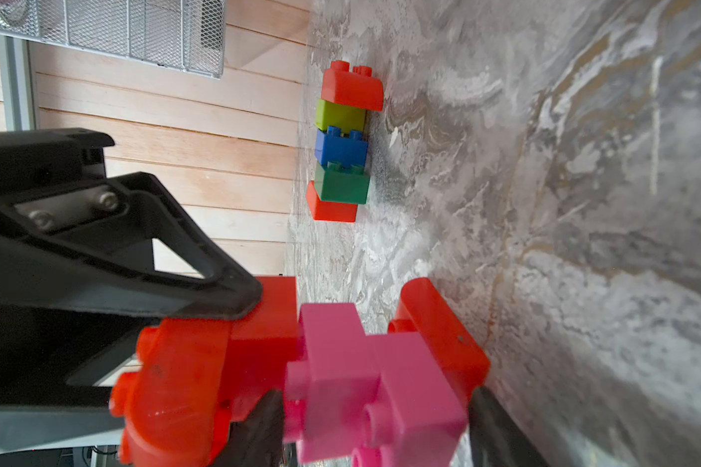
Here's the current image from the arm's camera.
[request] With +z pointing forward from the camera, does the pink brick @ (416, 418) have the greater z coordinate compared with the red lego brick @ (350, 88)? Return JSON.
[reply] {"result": "no"}
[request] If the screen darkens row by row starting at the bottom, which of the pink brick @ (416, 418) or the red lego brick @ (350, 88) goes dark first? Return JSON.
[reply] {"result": "the pink brick"}
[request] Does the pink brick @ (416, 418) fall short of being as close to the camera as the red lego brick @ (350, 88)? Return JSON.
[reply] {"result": "no"}
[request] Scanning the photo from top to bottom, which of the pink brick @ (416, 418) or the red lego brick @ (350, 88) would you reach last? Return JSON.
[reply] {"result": "the pink brick"}
